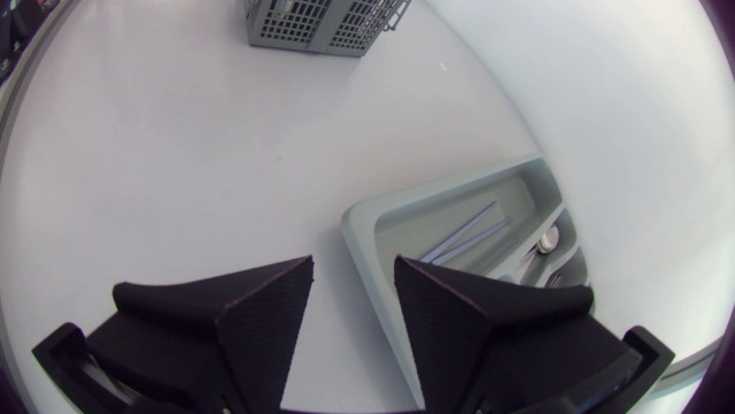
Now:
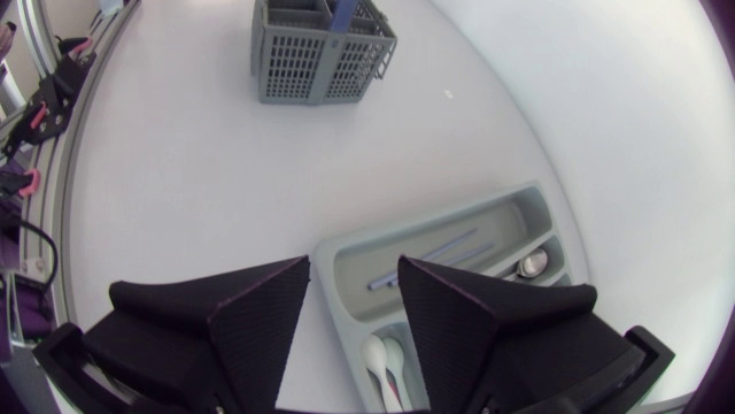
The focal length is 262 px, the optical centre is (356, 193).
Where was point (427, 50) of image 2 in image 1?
[417, 26]
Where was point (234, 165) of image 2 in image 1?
[217, 110]
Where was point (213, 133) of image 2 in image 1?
[188, 74]
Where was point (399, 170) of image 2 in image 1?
[415, 132]
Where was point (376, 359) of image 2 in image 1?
hidden
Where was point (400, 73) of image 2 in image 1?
[396, 40]
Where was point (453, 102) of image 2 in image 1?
[449, 75]
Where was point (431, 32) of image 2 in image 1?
[416, 12]
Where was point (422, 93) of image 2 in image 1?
[420, 62]
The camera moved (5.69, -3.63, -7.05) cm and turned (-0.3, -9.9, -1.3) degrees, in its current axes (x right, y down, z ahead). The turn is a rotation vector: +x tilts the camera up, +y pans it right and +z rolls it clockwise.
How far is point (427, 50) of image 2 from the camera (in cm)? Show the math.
Match in image 1: (417, 26)
Lens distortion: too large to triangulate
Depth ≈ 50.7 cm
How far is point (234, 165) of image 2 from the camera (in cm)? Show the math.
Match in image 1: (217, 110)
Lens distortion: too large to triangulate
Depth ≈ 26.0 cm
